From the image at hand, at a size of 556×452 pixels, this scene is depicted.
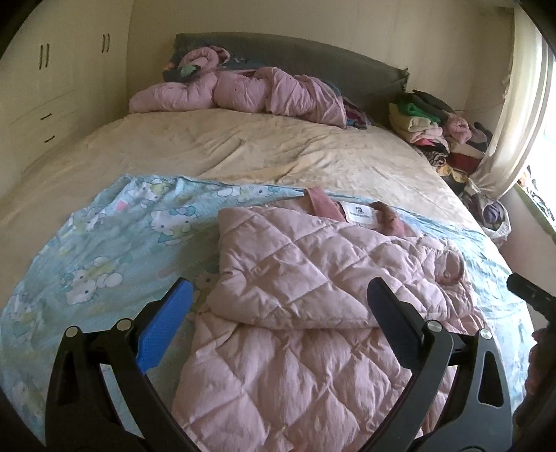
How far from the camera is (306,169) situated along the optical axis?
0.626 metres

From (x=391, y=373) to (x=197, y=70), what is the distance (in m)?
1.564

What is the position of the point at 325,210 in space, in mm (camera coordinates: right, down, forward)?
(88, -29, 392)

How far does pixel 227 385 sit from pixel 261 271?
141 mm

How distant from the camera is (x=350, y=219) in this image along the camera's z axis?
416 mm

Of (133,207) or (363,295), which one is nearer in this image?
(363,295)

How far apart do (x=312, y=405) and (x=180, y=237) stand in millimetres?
324

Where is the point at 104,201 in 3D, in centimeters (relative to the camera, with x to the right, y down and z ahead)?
(-41.1, -5.7, 38.5)

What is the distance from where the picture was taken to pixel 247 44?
51.83 inches

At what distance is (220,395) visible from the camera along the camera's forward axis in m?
0.157

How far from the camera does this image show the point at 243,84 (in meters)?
1.026

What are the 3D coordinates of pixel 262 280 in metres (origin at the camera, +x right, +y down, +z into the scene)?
(-0.018, 0.064, 0.247)

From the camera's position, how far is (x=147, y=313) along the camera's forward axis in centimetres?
7.2

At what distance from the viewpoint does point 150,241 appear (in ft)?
1.090

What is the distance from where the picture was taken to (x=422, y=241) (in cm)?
37.0

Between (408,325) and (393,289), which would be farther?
(393,289)

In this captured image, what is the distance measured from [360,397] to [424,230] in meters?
0.496

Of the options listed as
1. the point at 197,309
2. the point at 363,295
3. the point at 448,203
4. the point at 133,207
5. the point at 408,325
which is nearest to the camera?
the point at 408,325

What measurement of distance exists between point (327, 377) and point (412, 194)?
704mm

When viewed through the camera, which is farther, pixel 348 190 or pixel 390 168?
pixel 390 168

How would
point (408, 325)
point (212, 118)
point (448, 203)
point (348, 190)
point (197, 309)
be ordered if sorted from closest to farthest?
point (408, 325) < point (197, 309) < point (348, 190) < point (448, 203) < point (212, 118)

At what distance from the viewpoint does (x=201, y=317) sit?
0.236m

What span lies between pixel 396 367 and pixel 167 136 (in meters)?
0.965
